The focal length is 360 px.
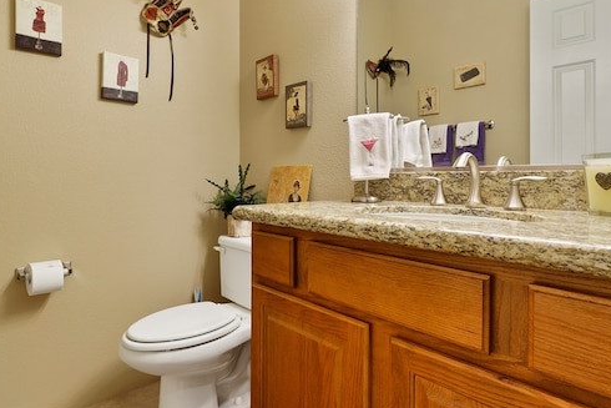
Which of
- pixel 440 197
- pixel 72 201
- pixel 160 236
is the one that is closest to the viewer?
pixel 440 197

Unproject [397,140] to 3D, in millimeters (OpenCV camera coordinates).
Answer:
(336, -239, 1324)

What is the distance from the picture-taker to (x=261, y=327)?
98 cm

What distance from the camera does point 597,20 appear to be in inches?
36.8

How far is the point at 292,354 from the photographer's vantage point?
890 mm

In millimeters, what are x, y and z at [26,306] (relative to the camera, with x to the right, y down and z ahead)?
(-1092, 398, 1367)

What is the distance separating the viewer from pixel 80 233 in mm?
1469

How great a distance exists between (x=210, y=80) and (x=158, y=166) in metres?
0.54

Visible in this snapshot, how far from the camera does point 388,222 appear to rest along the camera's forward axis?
67 cm

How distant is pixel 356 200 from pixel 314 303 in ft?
1.87

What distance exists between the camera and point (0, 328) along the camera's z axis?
4.32ft

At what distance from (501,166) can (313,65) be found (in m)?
0.90

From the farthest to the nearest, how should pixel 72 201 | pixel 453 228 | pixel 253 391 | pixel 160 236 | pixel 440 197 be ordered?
pixel 160 236 → pixel 72 201 → pixel 440 197 → pixel 253 391 → pixel 453 228

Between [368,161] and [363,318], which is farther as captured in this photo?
[368,161]

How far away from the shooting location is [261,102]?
72.8 inches

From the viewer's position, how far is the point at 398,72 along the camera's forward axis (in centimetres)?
133

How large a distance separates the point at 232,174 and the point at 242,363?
0.95 metres

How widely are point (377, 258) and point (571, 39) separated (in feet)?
2.77

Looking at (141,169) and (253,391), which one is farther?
(141,169)

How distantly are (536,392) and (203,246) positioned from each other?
62.8 inches

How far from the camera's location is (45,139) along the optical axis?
1.35 metres

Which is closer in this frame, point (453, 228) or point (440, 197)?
point (453, 228)

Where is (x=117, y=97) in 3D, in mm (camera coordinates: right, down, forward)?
(-832, -470, 1502)
